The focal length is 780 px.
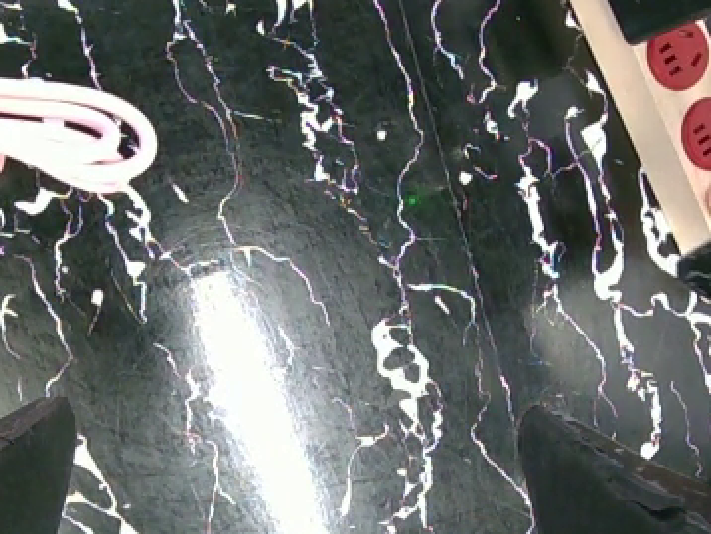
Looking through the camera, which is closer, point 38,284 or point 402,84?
point 38,284

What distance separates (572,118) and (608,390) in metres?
0.148

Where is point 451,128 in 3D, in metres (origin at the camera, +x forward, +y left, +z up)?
(0.396, -0.048, 0.069)

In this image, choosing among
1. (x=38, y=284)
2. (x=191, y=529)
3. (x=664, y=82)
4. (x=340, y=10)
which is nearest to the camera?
(x=38, y=284)

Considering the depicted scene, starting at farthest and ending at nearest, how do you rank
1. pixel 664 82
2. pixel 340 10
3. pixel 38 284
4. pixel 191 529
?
pixel 664 82 > pixel 340 10 > pixel 191 529 > pixel 38 284

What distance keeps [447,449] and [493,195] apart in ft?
0.434

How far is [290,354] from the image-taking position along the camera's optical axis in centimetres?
36.7

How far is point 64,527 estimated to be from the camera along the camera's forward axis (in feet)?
1.086

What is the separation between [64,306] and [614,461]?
0.902 ft

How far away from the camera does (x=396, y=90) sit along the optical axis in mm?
386

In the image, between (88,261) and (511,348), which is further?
(511,348)

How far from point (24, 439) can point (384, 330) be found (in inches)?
10.72

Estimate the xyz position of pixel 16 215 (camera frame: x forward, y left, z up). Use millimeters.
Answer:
(326, 145, 22)

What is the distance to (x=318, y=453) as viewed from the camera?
0.372m

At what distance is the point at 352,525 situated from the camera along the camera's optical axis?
0.377 m

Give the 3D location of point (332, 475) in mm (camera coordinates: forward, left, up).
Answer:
(374, 11, -103)

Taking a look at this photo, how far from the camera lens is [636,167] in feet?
1.423

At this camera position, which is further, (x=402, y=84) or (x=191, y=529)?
(x=402, y=84)

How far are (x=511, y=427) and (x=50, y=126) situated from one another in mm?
268

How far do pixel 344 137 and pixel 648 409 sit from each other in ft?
0.752

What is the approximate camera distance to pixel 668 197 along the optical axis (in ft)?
1.415

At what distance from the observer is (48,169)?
299 millimetres

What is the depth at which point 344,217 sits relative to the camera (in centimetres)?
37.7
